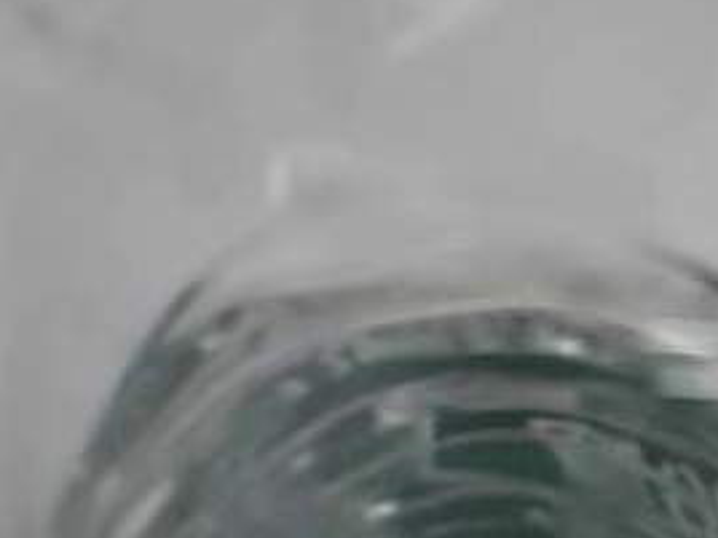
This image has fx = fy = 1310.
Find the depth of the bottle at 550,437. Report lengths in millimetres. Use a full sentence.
The bottle at 550,437 is at a depth of 205 millimetres.

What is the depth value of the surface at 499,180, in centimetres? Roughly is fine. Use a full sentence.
The surface at 499,180 lies at roughly 31 centimetres from the camera.

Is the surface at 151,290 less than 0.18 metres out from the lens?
No

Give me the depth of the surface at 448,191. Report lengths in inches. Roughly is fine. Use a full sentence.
The camera is separated from the surface at 448,191 by 12 inches.

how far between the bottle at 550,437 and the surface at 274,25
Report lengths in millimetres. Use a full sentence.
The distance from the bottle at 550,437 to the surface at 274,25 is 186 millimetres.

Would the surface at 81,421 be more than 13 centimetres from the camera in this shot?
Yes

